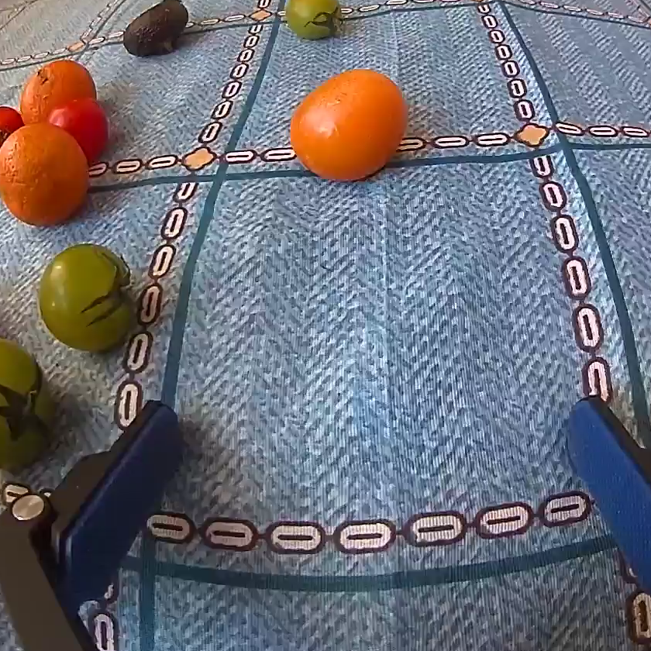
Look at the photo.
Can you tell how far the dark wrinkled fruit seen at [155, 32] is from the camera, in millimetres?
About 207 millimetres.
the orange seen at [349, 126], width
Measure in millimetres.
Looks like 39 millimetres.
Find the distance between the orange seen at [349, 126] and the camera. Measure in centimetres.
Roughly 14.1 centimetres.
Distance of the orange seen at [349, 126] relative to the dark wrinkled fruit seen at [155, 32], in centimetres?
Straight line: 14.7 centimetres.
